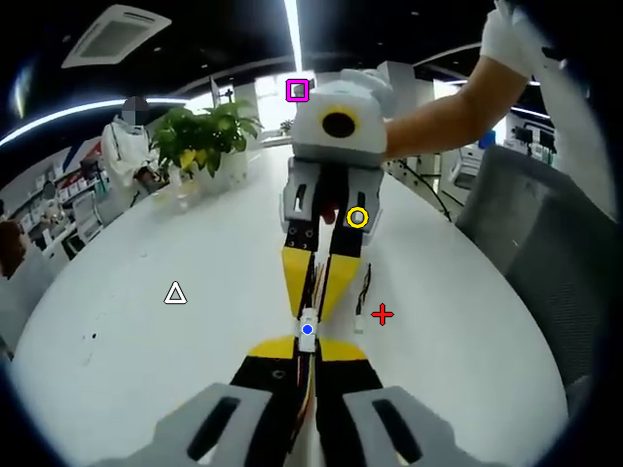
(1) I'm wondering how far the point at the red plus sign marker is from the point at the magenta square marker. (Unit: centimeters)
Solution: 318.9
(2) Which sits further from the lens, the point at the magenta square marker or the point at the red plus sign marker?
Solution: point at the magenta square marker
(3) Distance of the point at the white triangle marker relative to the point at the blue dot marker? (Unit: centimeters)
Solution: 21.4
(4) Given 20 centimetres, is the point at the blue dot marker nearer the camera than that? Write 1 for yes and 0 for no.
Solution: 1
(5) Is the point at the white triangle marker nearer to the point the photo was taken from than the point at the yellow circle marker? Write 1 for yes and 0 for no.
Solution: 0
